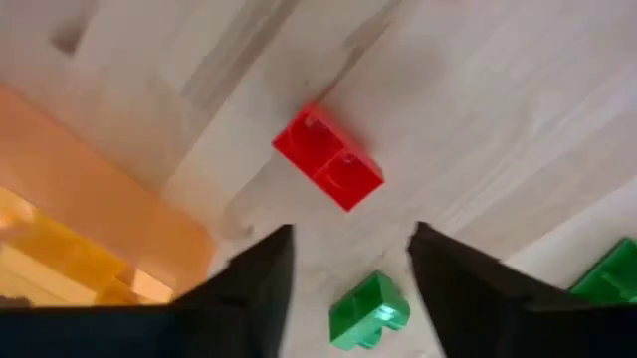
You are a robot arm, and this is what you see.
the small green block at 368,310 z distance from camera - 237 mm
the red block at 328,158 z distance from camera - 191 mm
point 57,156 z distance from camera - 225 mm
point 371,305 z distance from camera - 238 mm
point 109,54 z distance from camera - 205 mm
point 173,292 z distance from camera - 214 mm
